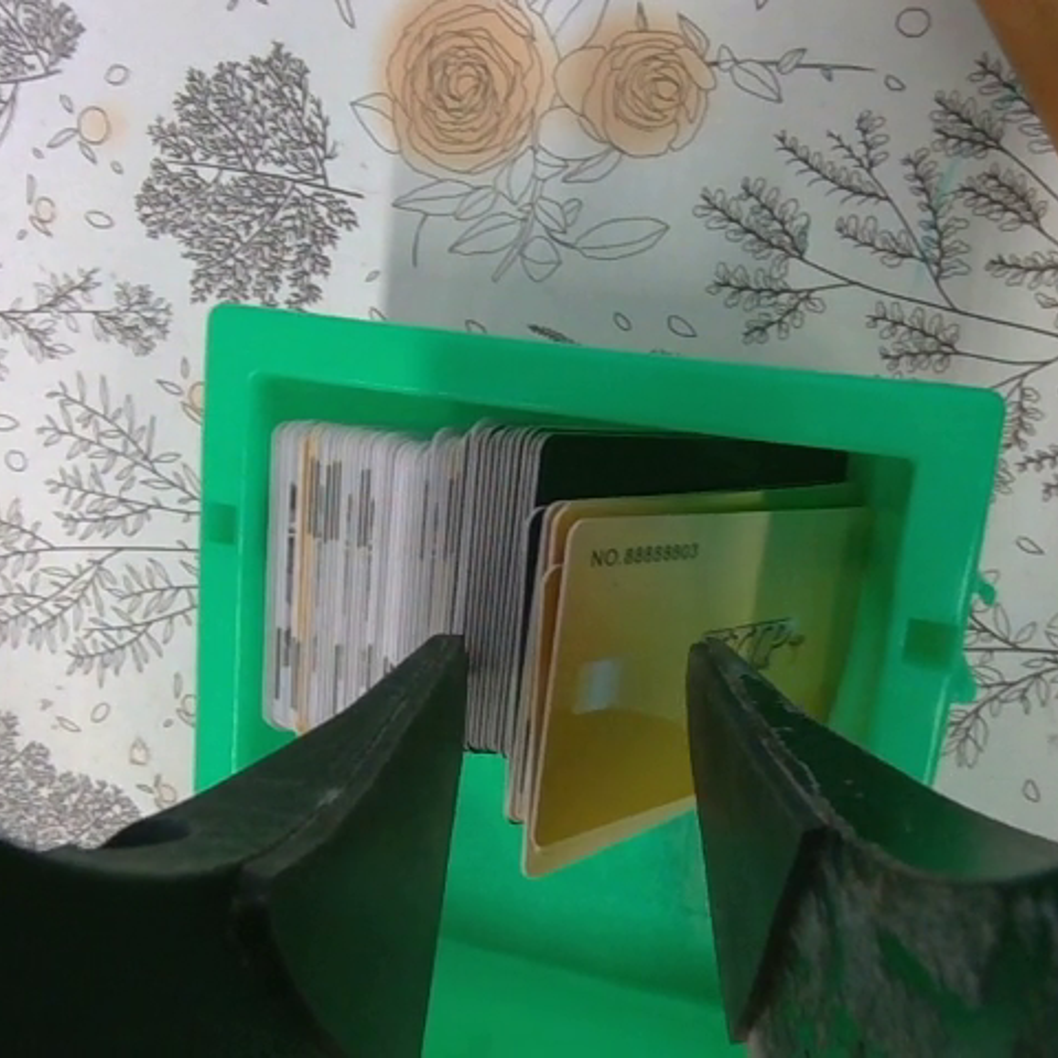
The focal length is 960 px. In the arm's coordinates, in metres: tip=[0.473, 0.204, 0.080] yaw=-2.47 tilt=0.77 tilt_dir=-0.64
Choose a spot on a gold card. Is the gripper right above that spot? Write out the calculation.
Gold card: at (743, 578)
Going straight down, the gripper lands at: (574, 657)
Gap right in the image: about 0.023 m
Gap up in the image: about 0.008 m
Image right, in the arm's axes = (cos(yaw), sin(yaw)) = (cos(-2.47), sin(-2.47)) = (-0.783, -0.622)
Image up, in the arm's axes = (-sin(yaw), cos(yaw)) = (0.622, -0.783)
Move = gap right * image right + gap up * image up = 0.023 * (-0.783, -0.622) + 0.008 * (0.622, -0.783) = (-0.013, -0.021) m
Target = tip + move = (0.473, 0.204) + (-0.013, -0.021) = (0.460, 0.183) m
Length of the move = sqrt((-0.013)^2 + (-0.021)^2) = 0.025 m
Lined up (within 0.02 m)? 0.025 >= 0.02, so no
